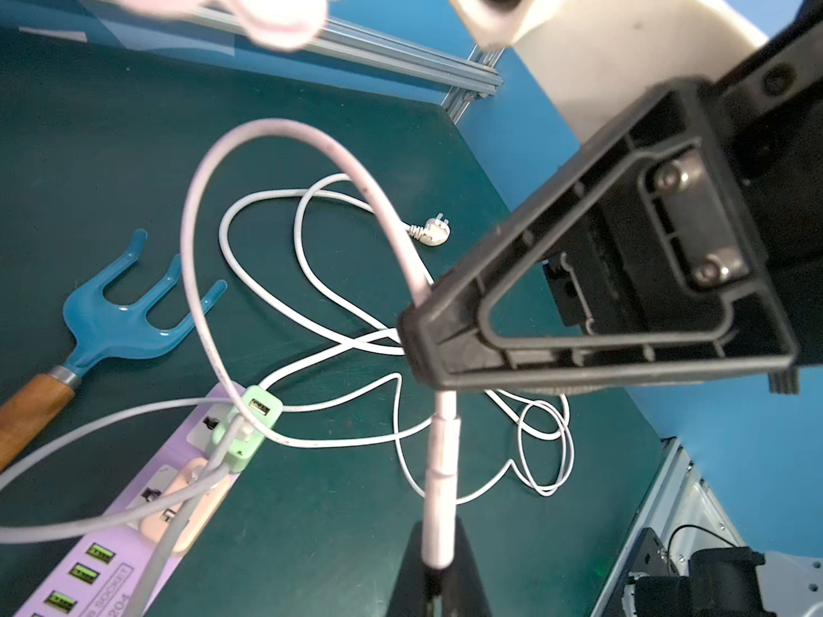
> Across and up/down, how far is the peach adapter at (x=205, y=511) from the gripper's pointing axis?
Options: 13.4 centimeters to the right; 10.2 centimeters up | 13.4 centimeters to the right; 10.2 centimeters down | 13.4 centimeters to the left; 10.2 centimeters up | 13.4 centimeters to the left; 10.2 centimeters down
13.4 centimeters to the left; 10.2 centimeters down
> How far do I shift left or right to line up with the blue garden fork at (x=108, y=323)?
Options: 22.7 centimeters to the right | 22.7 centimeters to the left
22.7 centimeters to the left
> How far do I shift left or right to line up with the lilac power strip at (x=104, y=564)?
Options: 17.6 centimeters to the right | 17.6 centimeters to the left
17.6 centimeters to the left
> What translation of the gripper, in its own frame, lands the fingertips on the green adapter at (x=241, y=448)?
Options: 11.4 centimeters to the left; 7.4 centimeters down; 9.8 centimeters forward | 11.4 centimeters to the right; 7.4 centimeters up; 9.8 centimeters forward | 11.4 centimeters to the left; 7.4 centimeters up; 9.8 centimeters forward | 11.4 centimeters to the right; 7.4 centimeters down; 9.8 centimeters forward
11.4 centimeters to the left; 7.4 centimeters down; 9.8 centimeters forward
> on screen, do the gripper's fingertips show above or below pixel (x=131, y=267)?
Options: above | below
below
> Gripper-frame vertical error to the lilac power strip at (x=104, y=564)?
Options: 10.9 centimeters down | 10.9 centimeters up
10.9 centimeters down
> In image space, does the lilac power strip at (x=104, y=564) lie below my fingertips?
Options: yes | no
yes
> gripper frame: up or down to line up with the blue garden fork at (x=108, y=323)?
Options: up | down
down
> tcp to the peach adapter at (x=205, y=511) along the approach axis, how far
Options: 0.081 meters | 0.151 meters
0.081 meters
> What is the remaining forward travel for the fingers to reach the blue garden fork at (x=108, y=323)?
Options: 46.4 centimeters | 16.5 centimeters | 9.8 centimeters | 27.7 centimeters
16.5 centimeters
